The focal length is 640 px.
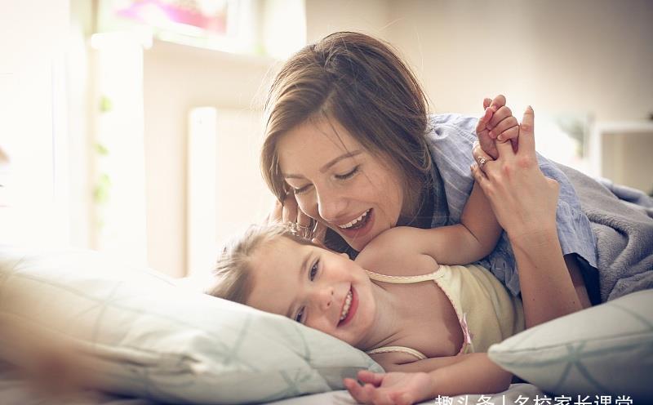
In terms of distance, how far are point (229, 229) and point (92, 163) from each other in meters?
0.57

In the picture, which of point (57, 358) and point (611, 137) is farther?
point (611, 137)

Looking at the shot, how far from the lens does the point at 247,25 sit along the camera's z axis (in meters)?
3.07

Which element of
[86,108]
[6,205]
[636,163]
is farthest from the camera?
[636,163]

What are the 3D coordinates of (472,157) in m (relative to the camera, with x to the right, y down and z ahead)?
(0.26, -0.08, 1.13)

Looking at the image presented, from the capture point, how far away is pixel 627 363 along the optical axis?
647 mm

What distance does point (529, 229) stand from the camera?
95cm

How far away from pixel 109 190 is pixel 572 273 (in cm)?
170

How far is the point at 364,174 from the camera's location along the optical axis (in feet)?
3.45

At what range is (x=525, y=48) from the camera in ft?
11.6

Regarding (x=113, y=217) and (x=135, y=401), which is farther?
(x=113, y=217)

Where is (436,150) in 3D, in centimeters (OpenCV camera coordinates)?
(19, -9, 113)

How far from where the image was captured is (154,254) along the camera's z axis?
2.43 m

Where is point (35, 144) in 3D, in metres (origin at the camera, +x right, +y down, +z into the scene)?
(-0.91, -0.18, 2.00)

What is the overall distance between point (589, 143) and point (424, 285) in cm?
284

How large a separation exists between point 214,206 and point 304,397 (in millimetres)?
1807

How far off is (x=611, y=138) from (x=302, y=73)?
9.31ft

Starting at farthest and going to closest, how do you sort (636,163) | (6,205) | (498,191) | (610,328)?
1. (636,163)
2. (6,205)
3. (498,191)
4. (610,328)

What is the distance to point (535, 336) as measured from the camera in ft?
2.30

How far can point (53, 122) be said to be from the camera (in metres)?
2.06

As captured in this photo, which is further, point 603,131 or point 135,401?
point 603,131

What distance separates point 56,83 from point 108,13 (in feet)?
1.22

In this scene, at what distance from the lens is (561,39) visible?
352cm
